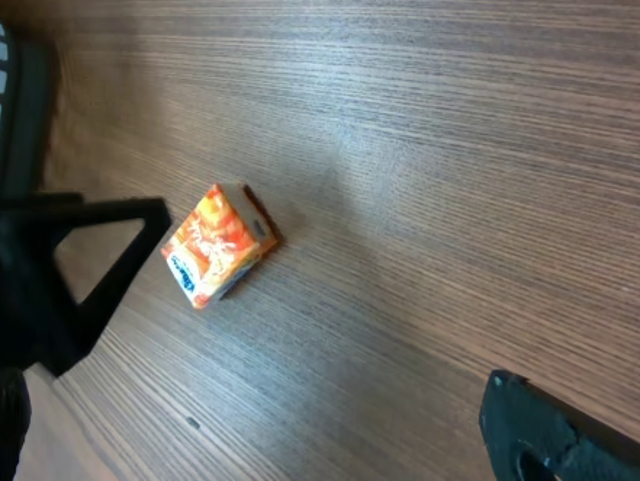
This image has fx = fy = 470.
Which way, and how far, should the hand shift sideways to be centered on the orange snack packet?
Answer:
22 mm left
How far should the end effector advance along its axis to be level with the orange snack packet?
Answer:
Roughly 190 mm
